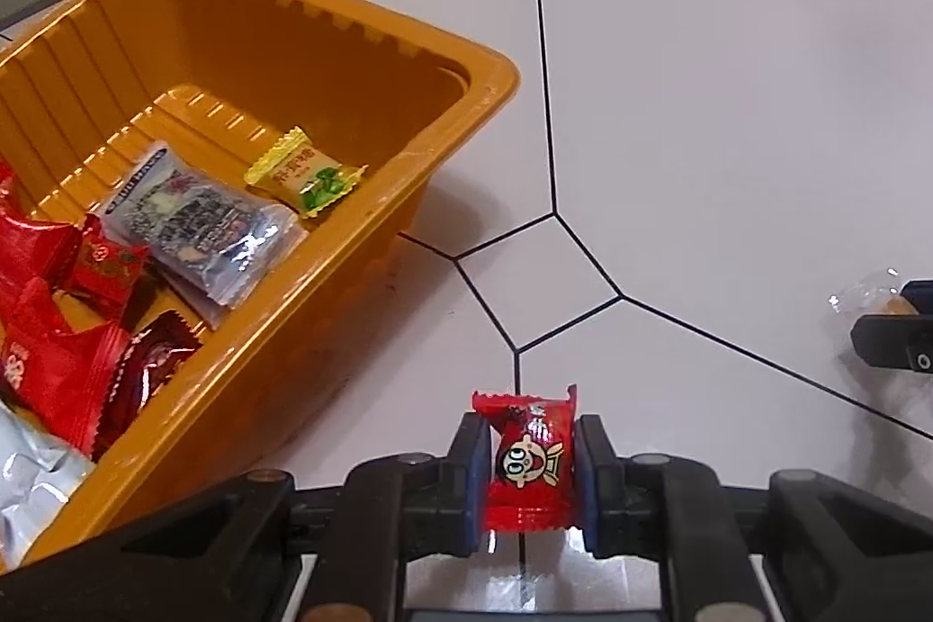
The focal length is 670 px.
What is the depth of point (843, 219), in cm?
27.2
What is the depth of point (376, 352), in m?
0.224
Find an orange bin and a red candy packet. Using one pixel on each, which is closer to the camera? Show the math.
Orange bin: pixel (189, 47), depth ≈ 28.1 cm
Red candy packet: pixel (533, 485), depth ≈ 13.9 cm
Compare the depths: 13.9 < 28.1
Answer: red candy packet
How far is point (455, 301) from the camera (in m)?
0.238
